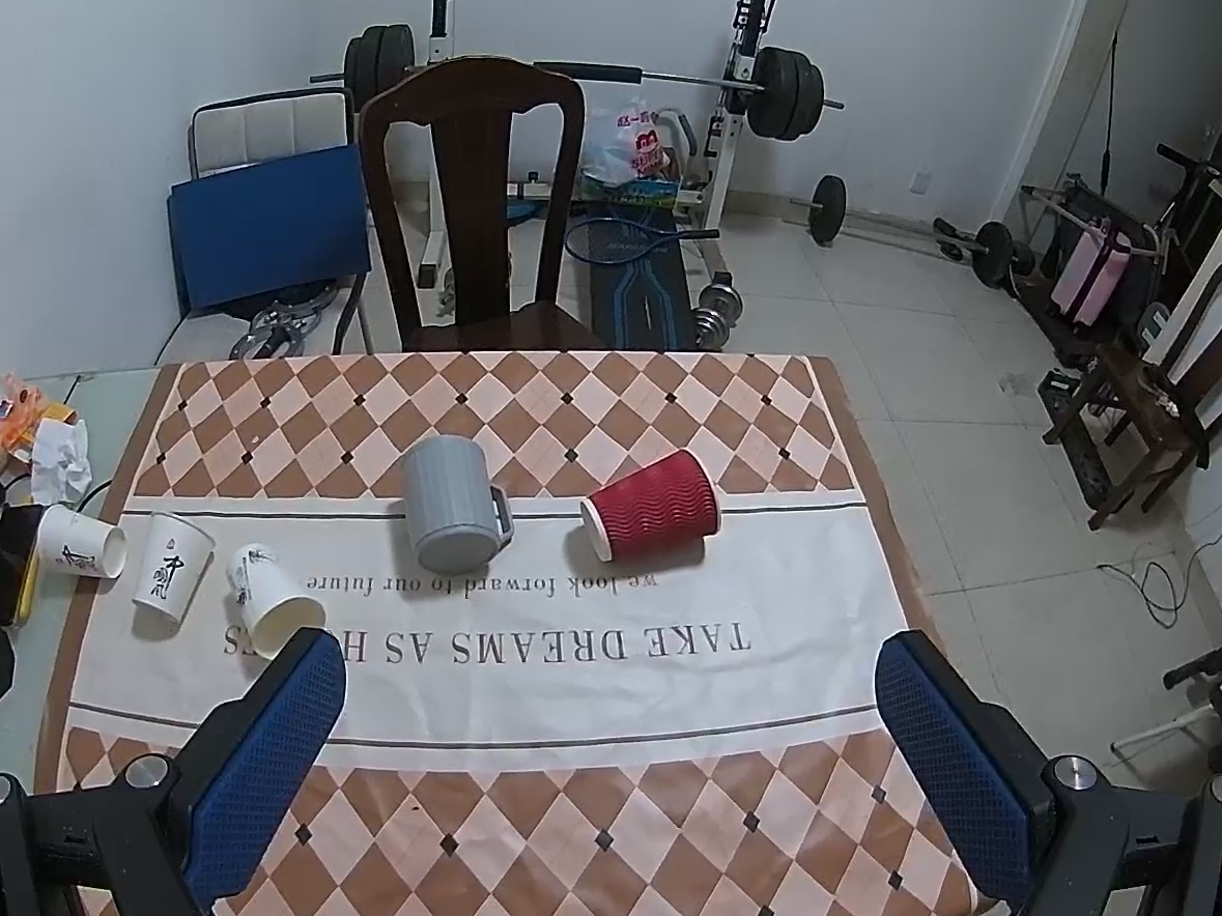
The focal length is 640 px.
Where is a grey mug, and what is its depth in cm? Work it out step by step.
Position in the image: (453, 518)
Opposite edges: (440, 435), (469, 573)
Size in pixels = sqrt((469 - 440)**2 + (573 - 435)**2) = 141 px
True size ~ 13.0 cm
Depth = focal length * true size / size in pixels = 640 * 13.0 / 141 = 59.0 cm
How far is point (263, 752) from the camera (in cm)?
8.1
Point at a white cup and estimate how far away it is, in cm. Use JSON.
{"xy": [274, 602], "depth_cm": 46.7}
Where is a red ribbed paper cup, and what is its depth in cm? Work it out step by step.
Position in the image: (652, 518)
Opposite edges: (593, 533), (712, 487)
Size in pixels = sqrt((712 - 593)**2 + (533 - 487)**2) = 128 px
True size ~ 11.8 cm
Depth = focal length * true size / size in pixels = 640 * 11.8 / 128 = 59.0 cm
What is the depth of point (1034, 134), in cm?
221.9
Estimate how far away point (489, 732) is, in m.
0.493
